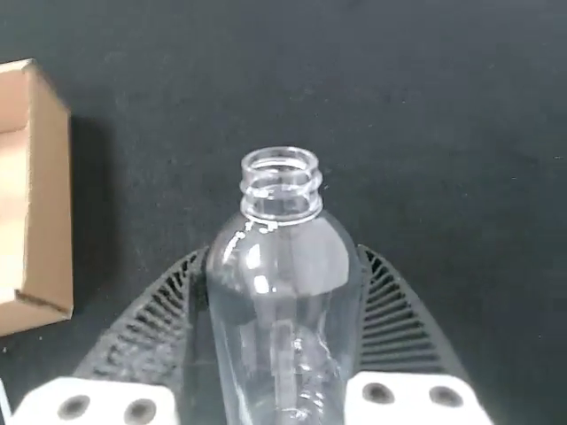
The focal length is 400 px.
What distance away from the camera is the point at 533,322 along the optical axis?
0.210 m

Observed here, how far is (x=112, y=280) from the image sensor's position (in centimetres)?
24.6

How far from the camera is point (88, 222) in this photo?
265mm

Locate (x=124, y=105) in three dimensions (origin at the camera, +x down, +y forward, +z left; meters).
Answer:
(-0.077, 0.304, 0.117)

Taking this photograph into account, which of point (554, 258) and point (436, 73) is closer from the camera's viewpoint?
point (554, 258)

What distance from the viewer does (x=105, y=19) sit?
349 millimetres

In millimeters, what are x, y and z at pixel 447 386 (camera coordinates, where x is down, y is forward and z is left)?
(34, 77, -32)

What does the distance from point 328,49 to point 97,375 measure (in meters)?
0.280

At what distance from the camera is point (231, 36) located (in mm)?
322

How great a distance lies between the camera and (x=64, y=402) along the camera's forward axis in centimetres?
7.4

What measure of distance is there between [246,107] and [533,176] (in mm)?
191

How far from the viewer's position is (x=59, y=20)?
35.6 centimetres

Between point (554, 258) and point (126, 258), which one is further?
point (126, 258)

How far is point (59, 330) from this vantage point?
9.31 inches

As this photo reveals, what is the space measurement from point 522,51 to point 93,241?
319mm

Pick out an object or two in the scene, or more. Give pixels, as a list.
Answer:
- bottle (282, 266)

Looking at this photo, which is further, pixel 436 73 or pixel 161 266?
pixel 436 73

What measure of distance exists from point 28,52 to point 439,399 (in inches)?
15.71
